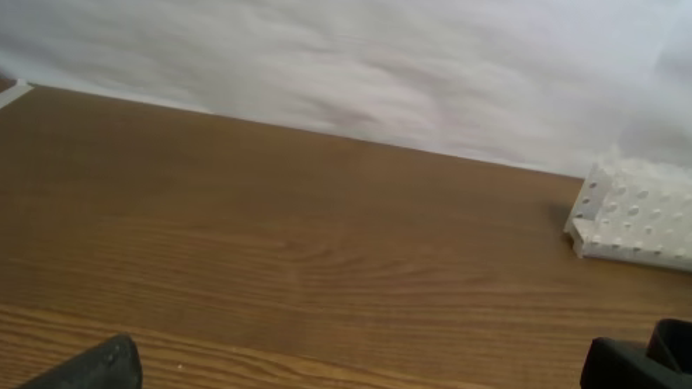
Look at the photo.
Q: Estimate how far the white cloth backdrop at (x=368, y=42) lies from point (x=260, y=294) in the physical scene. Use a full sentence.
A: The 3D distance between point (x=260, y=294) and the white cloth backdrop at (x=368, y=42) comes to 36.1 cm.
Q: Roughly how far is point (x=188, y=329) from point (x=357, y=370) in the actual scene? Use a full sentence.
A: In the real scene, point (x=188, y=329) and point (x=357, y=370) are separated by 12.0 cm, point to point.
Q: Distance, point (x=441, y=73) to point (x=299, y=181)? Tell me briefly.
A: From point (x=441, y=73) to point (x=299, y=181) it is 23.5 cm.
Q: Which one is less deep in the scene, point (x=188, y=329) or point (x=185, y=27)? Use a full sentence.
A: In this photo, of point (x=188, y=329) and point (x=185, y=27), the one closer to the camera is point (x=188, y=329).
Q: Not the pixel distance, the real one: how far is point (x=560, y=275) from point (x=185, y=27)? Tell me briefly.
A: The distance from point (x=560, y=275) to point (x=185, y=27) is 53.7 cm.
